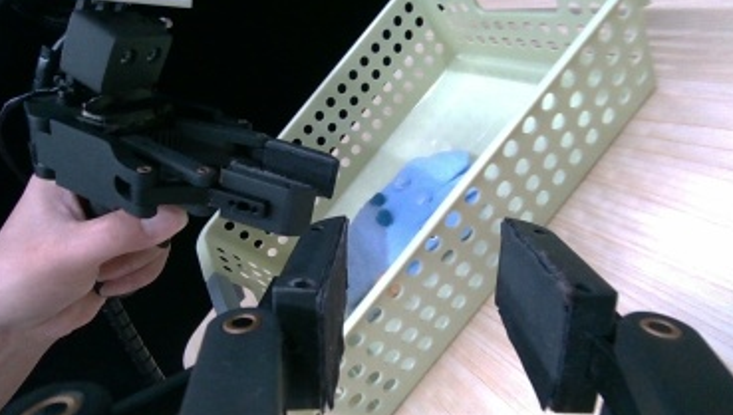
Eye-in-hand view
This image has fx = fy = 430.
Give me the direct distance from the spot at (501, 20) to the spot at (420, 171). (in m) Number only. 0.128
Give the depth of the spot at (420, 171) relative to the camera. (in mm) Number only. 325
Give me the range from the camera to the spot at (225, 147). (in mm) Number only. 236
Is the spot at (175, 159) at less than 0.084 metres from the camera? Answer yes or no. no
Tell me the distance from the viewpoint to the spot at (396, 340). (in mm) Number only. 222
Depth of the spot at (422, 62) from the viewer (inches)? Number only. 15.4
